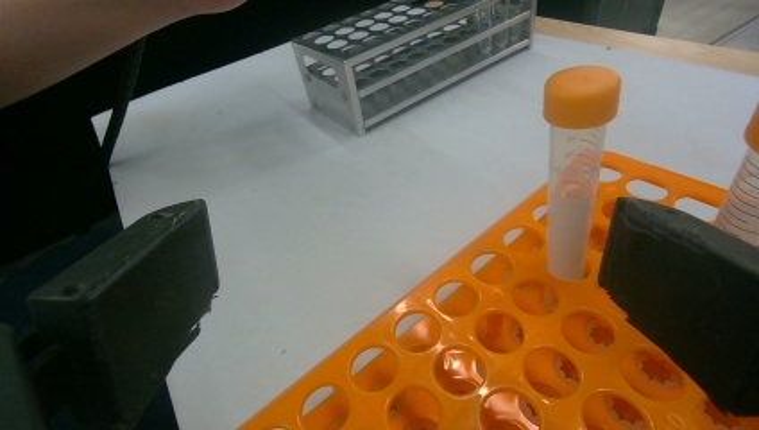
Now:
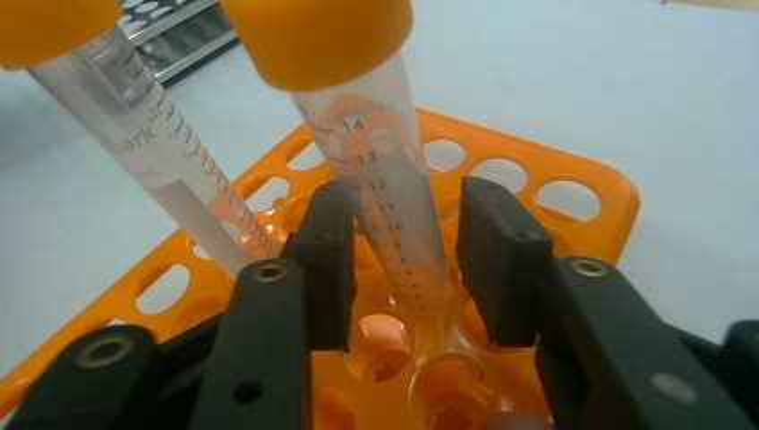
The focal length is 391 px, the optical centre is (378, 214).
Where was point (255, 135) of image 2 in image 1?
[473, 169]
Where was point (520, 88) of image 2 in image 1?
[722, 163]
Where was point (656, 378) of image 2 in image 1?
out of view
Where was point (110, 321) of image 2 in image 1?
[456, 283]
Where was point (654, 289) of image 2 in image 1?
out of view
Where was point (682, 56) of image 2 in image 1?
out of view
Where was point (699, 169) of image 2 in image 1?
out of view
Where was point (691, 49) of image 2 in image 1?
out of view
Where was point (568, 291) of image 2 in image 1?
on the gripper
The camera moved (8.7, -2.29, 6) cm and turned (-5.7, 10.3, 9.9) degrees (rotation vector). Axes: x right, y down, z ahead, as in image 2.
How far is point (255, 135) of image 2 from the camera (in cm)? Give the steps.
In image 1: (473, 169)
Lens distortion: small
Corrected for the turn = (473, 169) rotated by (5.7, -10.3, -9.9) degrees = (390, 121)
Disparity in x = 390 − 255 = 135 px
Pixels from centre = 390 − 378 = 12 px
Depth = (focal length × move right − pixels from centre × move ahead) / disparity = (391 × 8.7 − 12 × 6) / 135 = (3401.7 − 72) / 135 = 3329.7 / 135 = 24.7 cm
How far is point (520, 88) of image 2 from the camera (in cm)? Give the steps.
In image 1: (722, 163)
Lens distortion: small
Corrected for the turn = (722, 163) rotated by (5.7, -10.3, -9.9) degrees = (605, 84)
Disparity in x = 605 − 520 = 85 px
Pixels from centre = 605 − 378 = 227 px
Depth = (focal length × move right − pixels from centre × move ahead) / disparity = (391 × 8.7 − 227 × 6) / 85 = (3401.7 − 1362) / 85 = 2039.7 / 85 = 24.0 cm
